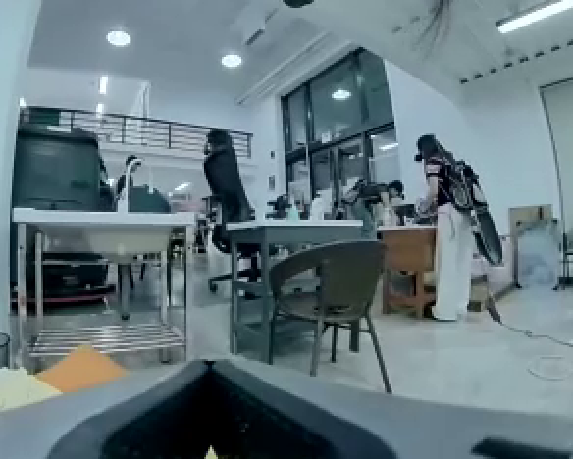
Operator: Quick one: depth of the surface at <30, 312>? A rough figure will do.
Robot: Depth: 1.1 meters.
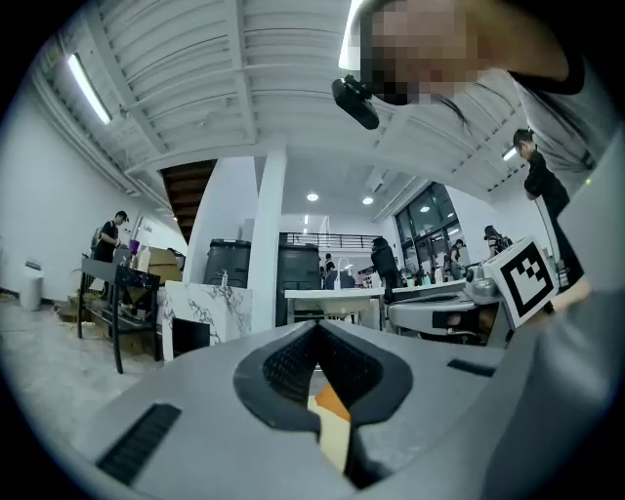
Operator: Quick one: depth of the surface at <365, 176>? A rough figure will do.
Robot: Depth: 5.3 meters.
